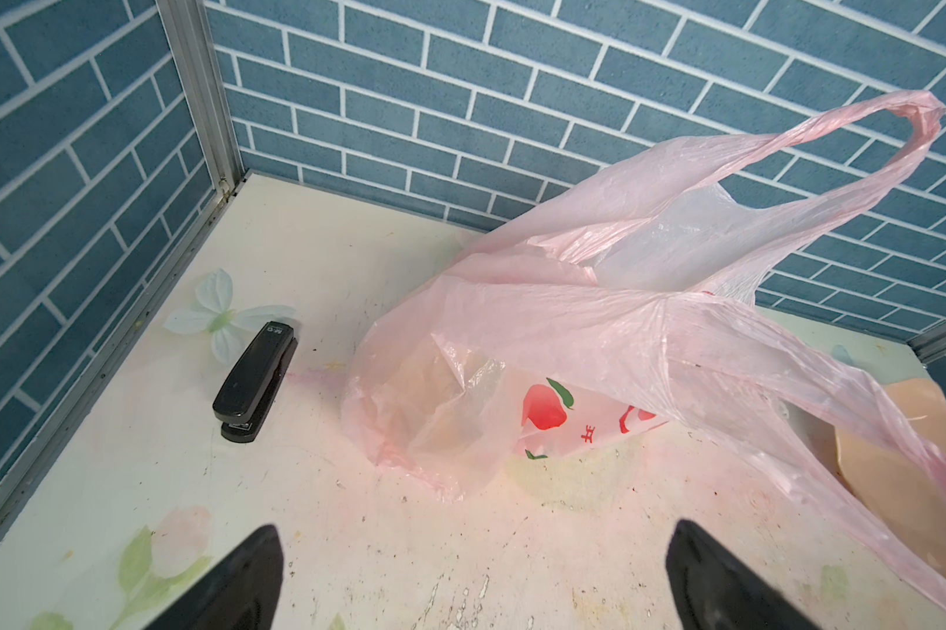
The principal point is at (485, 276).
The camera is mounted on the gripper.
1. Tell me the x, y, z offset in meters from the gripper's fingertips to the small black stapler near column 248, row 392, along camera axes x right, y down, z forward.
(-0.192, 0.013, 0.244)
